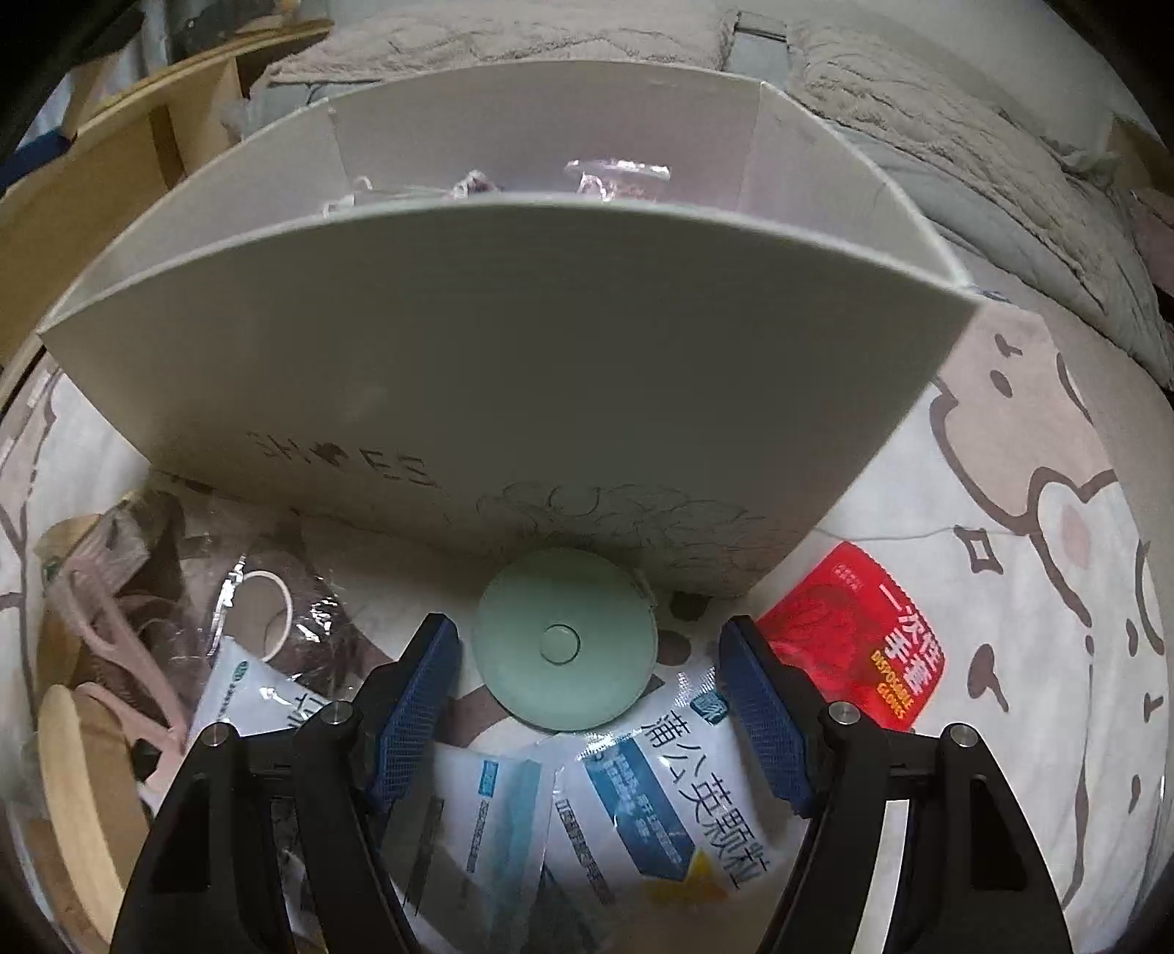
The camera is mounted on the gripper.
Out of the patterned cartoon cloth located at (976,521) and the green disc, closest to the camera is the green disc.
Measured across, the green disc comes to 4.8 centimetres.
Straight-line distance, the patterned cartoon cloth located at (976,521) to the green disc located at (564,634): 19.1 centimetres.
